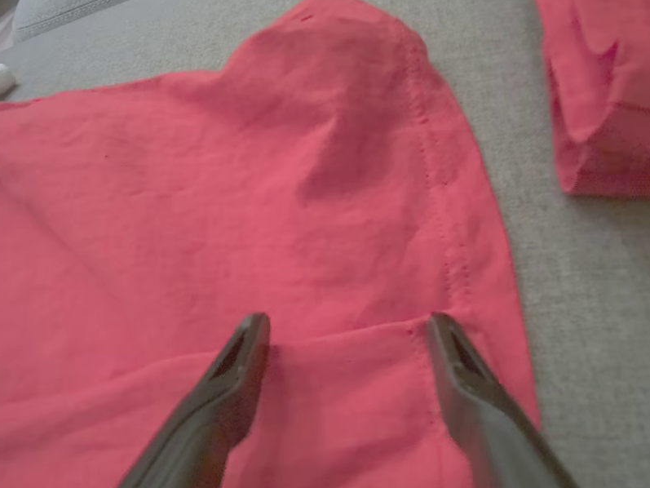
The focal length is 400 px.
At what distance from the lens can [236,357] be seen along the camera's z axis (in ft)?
0.305

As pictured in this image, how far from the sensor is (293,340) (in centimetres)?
11.1

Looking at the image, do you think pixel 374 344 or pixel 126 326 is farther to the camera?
pixel 126 326

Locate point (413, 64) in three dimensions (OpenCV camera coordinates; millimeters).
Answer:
(31, -63, 148)

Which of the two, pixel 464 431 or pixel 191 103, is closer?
pixel 464 431

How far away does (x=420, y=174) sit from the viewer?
12.8 cm

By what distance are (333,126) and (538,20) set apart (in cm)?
9.5

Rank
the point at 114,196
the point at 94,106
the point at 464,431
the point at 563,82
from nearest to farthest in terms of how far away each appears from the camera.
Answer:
the point at 464,431, the point at 563,82, the point at 114,196, the point at 94,106

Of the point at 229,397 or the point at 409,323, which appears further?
the point at 409,323

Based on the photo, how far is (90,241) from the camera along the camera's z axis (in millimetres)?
147

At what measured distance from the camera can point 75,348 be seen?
133mm

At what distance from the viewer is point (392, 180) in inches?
5.07

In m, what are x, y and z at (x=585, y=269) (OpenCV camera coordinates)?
(0.069, 0.007, 0.102)

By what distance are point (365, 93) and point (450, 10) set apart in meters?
0.071

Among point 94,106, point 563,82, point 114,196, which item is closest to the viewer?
point 563,82

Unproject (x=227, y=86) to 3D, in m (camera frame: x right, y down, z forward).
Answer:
(-0.036, -0.059, 0.161)

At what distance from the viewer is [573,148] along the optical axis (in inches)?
4.24

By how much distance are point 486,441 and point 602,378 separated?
1.68 inches

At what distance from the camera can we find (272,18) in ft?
0.701

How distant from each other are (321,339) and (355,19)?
11.2 centimetres

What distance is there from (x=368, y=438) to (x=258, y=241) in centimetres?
6.9

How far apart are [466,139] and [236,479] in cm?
12.0

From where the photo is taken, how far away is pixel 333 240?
0.121 meters
